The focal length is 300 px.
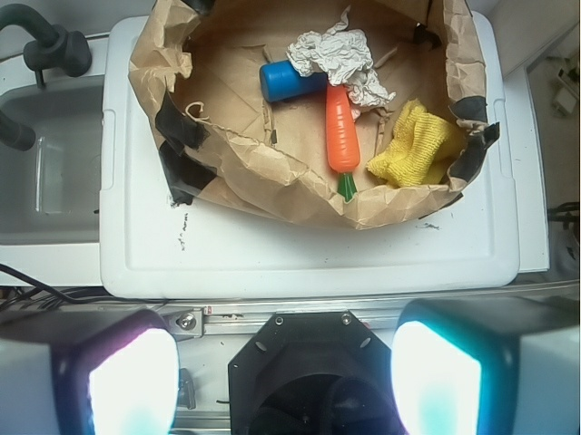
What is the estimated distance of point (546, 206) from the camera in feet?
0.965

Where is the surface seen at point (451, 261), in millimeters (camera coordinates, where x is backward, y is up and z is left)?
(-289, -39, -173)

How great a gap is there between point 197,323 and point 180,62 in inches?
9.03

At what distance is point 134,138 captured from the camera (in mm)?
305

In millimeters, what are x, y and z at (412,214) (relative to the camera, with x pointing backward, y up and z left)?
(-193, 5, -89)

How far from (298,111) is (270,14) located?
0.107 metres

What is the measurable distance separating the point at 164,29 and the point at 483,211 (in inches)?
12.92

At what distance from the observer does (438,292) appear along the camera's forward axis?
290 mm

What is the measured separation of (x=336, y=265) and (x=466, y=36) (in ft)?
0.689

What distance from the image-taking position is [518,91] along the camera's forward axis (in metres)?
0.300

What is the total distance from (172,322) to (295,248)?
14.2 centimetres

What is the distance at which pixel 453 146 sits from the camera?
22.1 centimetres

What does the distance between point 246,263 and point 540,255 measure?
30.5cm

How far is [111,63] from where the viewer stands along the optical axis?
310 millimetres

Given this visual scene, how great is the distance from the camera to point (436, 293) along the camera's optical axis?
289 millimetres

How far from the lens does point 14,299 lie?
31.4 centimetres

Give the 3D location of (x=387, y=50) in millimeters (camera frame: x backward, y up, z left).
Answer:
(-299, 178, -115)

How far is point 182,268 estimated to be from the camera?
29.3cm
